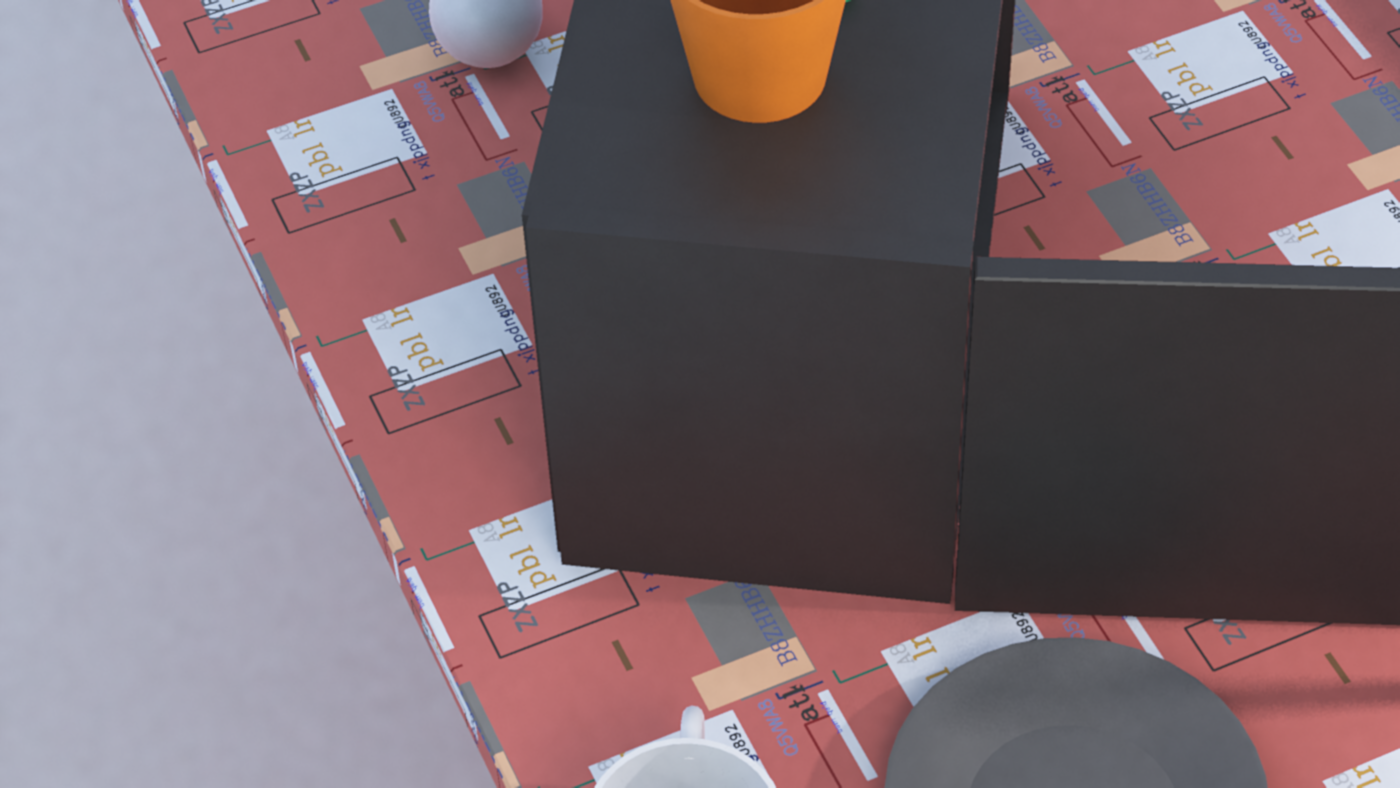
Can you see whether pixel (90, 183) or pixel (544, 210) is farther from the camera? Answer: Pixel (90, 183) lies farther out.
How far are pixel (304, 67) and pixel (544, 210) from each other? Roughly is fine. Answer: They're about 0.5 meters apart.
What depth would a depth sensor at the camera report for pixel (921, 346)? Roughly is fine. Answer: Around 1.4 meters.
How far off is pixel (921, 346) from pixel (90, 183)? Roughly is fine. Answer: Around 1.5 meters.
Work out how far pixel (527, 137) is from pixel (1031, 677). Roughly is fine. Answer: Around 0.5 meters, point to point.
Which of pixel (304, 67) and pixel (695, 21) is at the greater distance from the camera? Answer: Probably pixel (304, 67).
